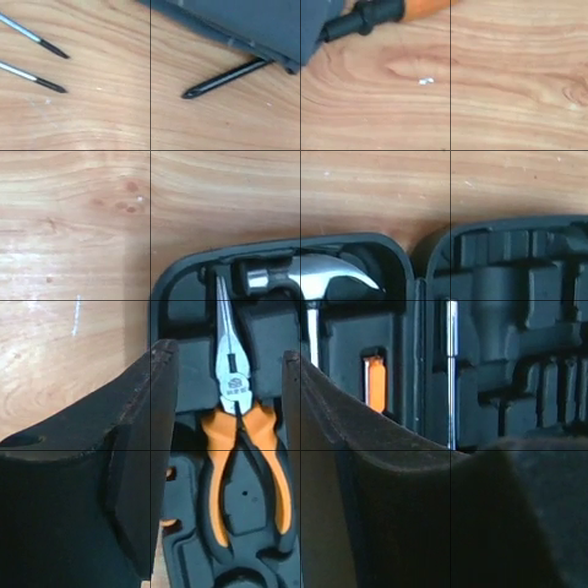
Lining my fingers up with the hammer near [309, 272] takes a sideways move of four centimetres to the right.
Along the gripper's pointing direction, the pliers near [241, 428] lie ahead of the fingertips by three centimetres.
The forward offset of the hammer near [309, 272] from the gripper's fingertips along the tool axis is nine centimetres.
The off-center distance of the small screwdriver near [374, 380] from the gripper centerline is eight centimetres to the right.
